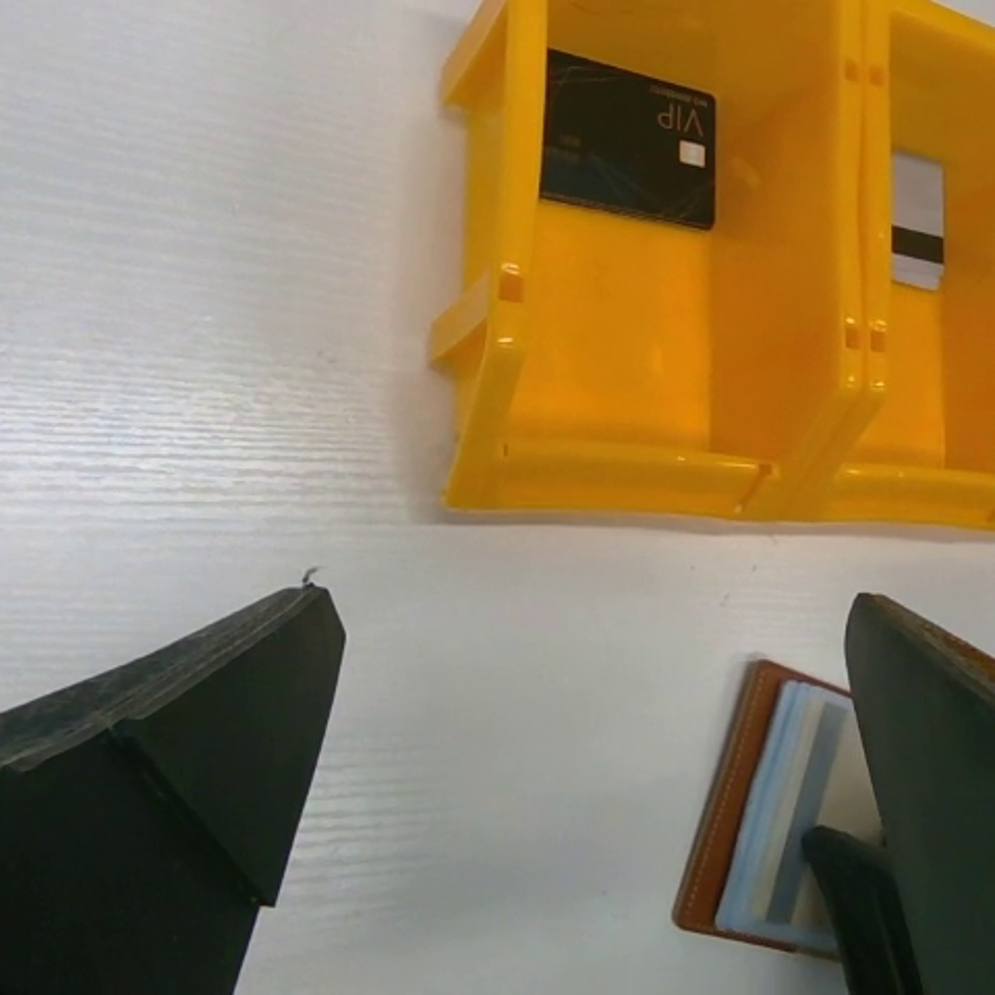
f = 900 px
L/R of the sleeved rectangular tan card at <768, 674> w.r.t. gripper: right
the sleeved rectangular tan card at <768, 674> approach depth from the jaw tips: 90 mm
